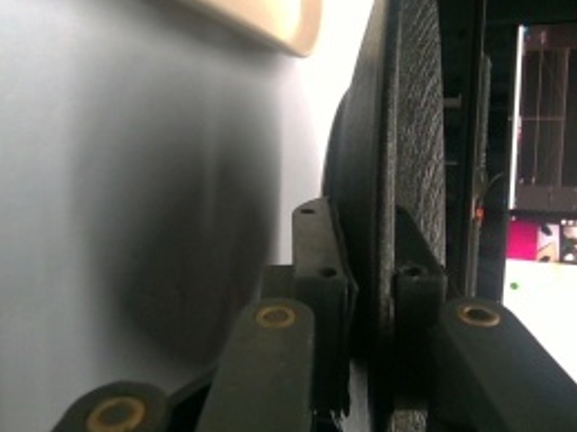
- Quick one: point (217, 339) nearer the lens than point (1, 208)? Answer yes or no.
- No
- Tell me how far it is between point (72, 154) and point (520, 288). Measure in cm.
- 172.8 cm
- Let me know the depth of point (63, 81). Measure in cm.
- 12.7 cm
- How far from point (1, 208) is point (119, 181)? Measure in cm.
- 3.8 cm
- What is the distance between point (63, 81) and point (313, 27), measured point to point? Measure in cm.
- 15.9 cm
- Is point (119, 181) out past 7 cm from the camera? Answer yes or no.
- Yes
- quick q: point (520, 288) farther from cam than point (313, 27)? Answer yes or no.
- Yes
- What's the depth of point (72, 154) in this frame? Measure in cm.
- 13.3 cm
